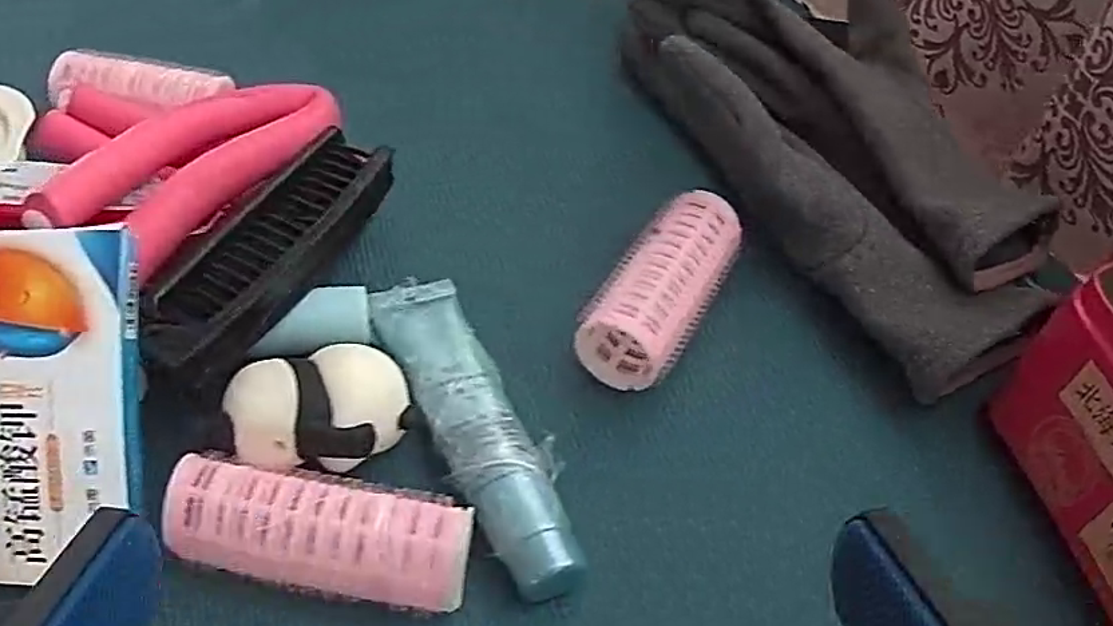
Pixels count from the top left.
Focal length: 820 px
- If this photo were cut into a left photo and a right photo, which one, left or right, would the medicine box at (31, 317) mostly fit into?
(A) right
(B) left
- (B)
- Of two statements, 'the medicine box at (31, 317) is left of the centre' and 'the medicine box at (31, 317) is right of the centre', which is true, the first or the second?
(A) the first
(B) the second
- (A)
